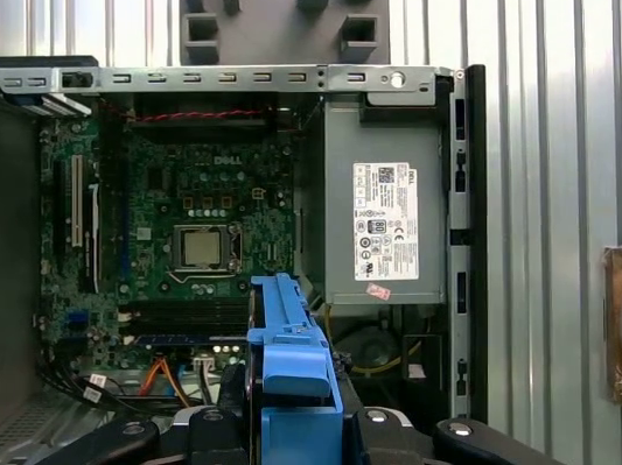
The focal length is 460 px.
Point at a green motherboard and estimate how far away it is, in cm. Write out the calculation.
Location: (160, 231)
Edge pixels: (42, 243), (294, 242)
Span in pixels = sqrt((294 - 42)^2 + (243 - 242)^2) = 252 px
Actual span ≈ 24.2 cm
Distance = focal length * actual span / span in pixels = 460 * 24.2 / 252 = 44.2 cm
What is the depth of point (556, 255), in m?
0.463
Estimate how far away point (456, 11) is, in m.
0.464
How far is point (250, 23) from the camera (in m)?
0.454
